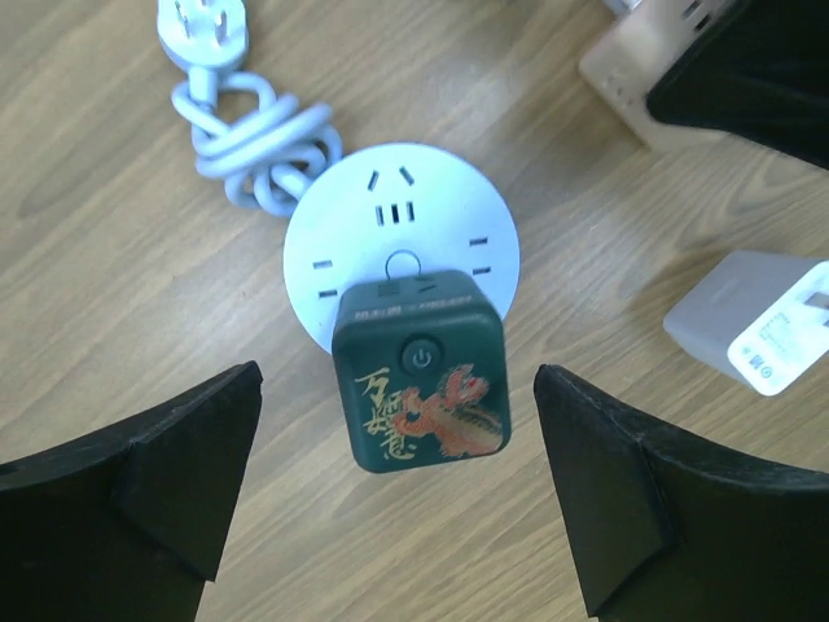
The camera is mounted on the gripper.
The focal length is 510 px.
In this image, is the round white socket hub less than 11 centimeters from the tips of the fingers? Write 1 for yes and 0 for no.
1
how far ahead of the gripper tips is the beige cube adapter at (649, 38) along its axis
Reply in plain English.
Around 12 centimeters to go.
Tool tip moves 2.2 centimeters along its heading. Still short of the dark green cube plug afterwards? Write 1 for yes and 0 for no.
0
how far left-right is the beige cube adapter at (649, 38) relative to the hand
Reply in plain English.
About 9 centimeters right.
